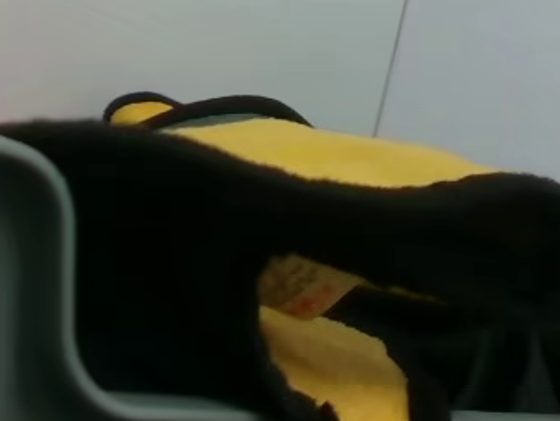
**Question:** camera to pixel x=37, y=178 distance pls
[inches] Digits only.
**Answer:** 6.1

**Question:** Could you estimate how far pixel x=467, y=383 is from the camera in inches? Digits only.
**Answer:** 10.9

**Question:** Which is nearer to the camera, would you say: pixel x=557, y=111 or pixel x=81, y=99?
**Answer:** pixel x=81, y=99

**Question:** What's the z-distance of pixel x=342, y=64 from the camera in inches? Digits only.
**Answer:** 22.8

